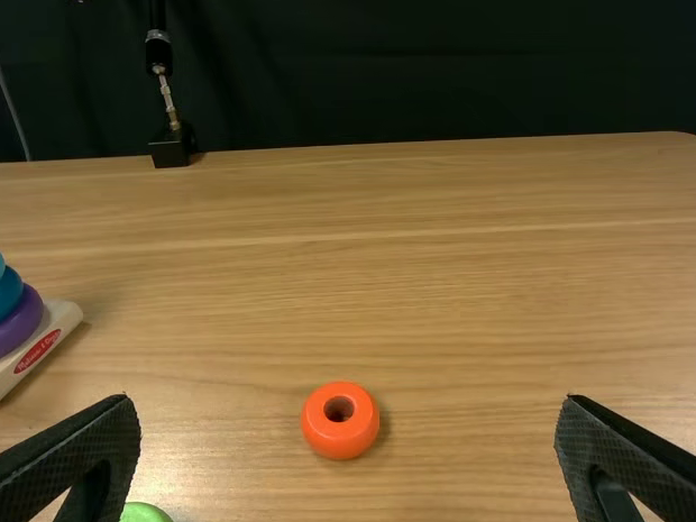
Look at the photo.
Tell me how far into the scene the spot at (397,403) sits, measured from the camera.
Roughly 10.5 in from the viewpoint.
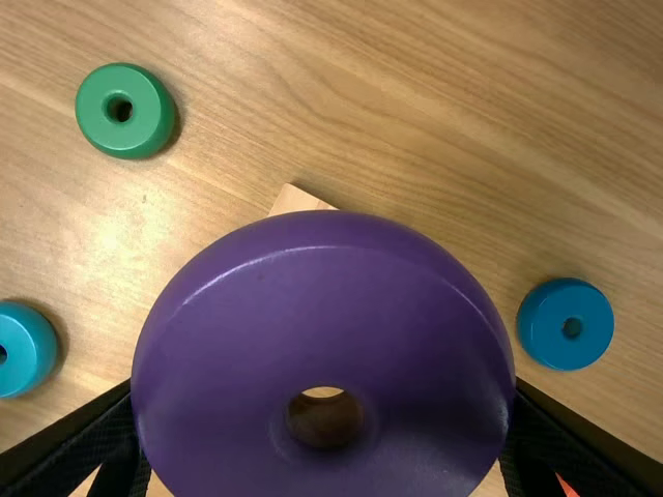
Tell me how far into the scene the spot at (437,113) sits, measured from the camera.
Roughly 10.8 in from the viewpoint.
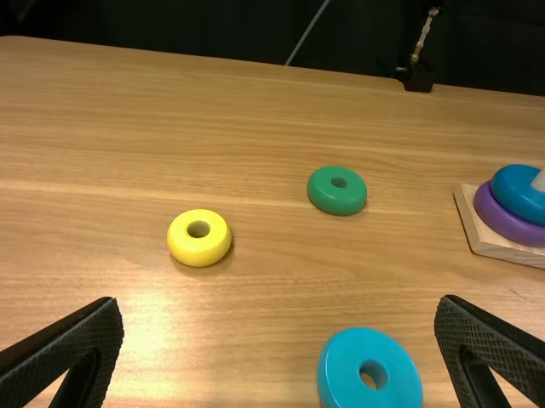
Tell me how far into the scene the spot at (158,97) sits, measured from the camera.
Roughly 17.3 in from the viewpoint.
